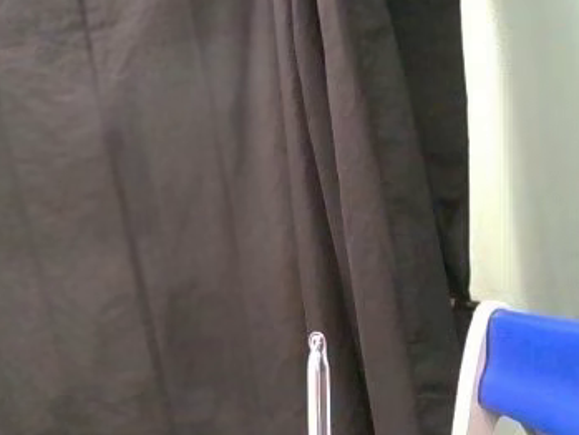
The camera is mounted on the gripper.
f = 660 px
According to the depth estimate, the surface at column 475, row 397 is 0.468 meters from the camera.
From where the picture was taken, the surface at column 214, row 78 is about 1.174 meters away.
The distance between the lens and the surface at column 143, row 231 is 1.172 meters.
